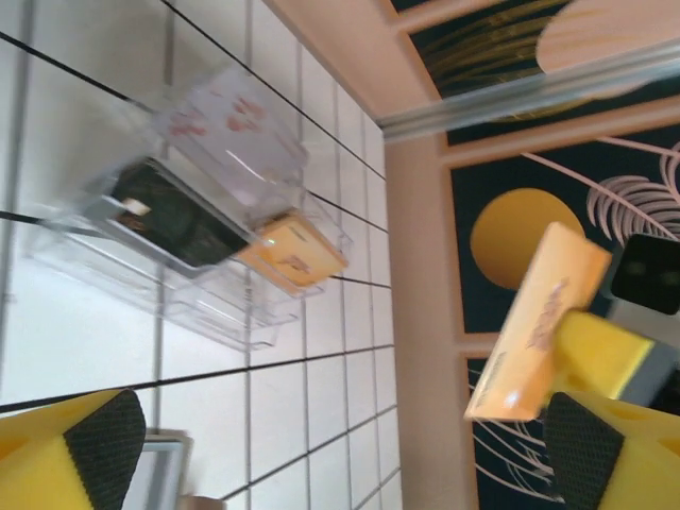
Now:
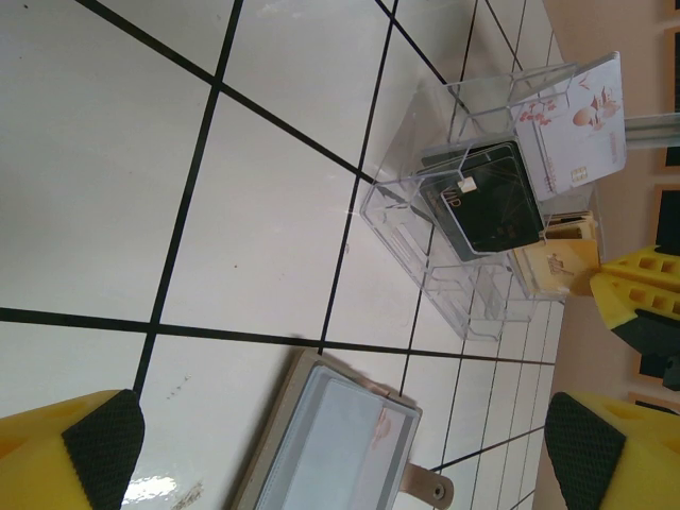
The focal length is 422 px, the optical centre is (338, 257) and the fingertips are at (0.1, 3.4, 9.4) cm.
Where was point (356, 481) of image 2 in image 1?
out of view
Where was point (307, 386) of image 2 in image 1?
out of view
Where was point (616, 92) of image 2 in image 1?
[254, 96]
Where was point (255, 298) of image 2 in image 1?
out of view
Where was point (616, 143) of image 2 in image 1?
[284, 140]
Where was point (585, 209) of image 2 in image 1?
[292, 206]
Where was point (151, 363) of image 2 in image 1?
out of view
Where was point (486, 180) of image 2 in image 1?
[151, 199]
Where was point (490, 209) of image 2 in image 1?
[172, 226]
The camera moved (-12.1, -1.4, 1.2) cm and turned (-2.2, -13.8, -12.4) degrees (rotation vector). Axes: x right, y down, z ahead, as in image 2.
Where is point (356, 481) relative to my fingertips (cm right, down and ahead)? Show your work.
Match in image 1: out of view, so can't triangulate
Estimated depth ≈ 25.4 cm
Right of the camera = (x - centre x) · depth / focal length = (356 - 338) · 25.4 / 422 = 1.1 cm
Down from the camera = (y - centre y) · depth / focal length = (481 - 257) · 25.4 / 422 = 13.5 cm
Offset = (right, down, depth) - fingertips = (1.1, 13.5, 25.4) - (0.1, 3.4, 9.4) = (1.0, 10.1, 16.0) cm
Would the fingertips close on that exact spot? no
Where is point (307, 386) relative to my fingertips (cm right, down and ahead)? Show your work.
Match in image 1: out of view, so can't triangulate
Estimated depth ≈ 21.4 cm
Right of the camera = (x - centre x) · depth / focal length = (307 - 338) · 21.4 / 422 = -1.6 cm
Down from the camera = (y - centre y) · depth / focal length = (386 - 257) · 21.4 / 422 = 6.5 cm
Offset = (right, down, depth) - fingertips = (-1.6, 6.5, 21.4) - (0.1, 3.4, 9.4) = (-1.7, 3.1, 12.0) cm
Would the fingertips close on that exact spot? no
